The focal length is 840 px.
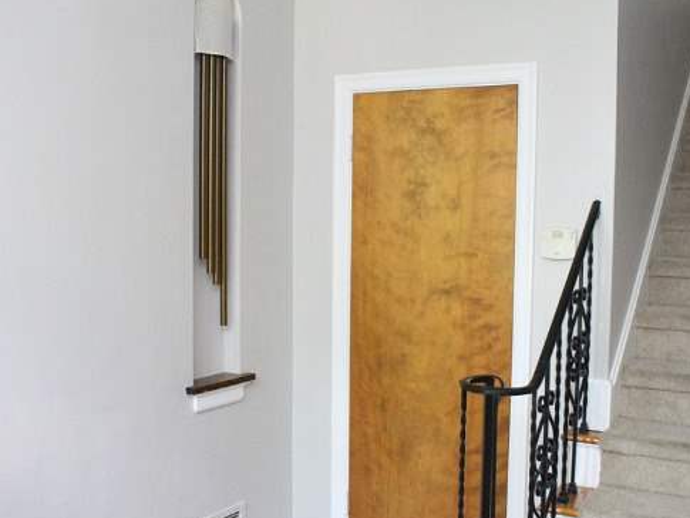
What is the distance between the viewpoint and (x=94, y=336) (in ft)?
9.42

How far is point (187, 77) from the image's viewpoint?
10.5 ft

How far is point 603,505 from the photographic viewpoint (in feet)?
9.44

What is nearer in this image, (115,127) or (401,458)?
(115,127)

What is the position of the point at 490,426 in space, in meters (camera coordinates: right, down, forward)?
(0.44, 0.51, 2.51)

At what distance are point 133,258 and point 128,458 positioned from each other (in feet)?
2.35

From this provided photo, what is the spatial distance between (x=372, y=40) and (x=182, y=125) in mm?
962

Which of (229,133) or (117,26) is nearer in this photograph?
(117,26)

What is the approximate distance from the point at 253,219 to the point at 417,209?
0.70m

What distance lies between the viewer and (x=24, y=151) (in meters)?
2.62

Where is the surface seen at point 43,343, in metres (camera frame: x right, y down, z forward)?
(-0.95, 0.27, 2.69)

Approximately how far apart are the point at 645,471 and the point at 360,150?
1775mm

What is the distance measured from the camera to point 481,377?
2.66 m

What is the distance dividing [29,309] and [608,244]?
2.05m

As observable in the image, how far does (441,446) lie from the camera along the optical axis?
3.52 meters

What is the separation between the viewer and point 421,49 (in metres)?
3.52

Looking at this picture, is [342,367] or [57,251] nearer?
[57,251]

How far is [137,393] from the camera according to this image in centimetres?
304

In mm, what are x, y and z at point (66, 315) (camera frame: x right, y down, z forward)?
(-900, 183, 2765)

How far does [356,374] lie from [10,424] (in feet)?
5.16

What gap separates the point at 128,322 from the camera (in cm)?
299
